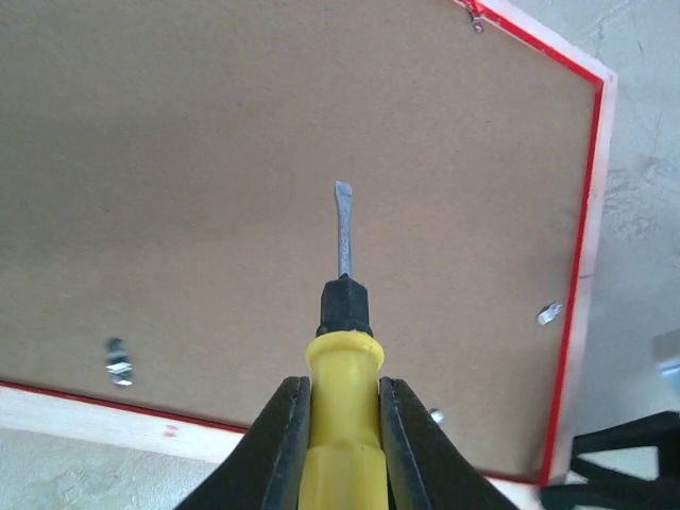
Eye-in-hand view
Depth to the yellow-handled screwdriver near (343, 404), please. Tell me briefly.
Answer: It's roughly 3.1 inches from the lens.
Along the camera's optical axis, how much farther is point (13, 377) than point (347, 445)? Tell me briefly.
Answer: Something like 4.3 inches.
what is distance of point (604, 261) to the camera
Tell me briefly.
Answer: About 13.0 inches.
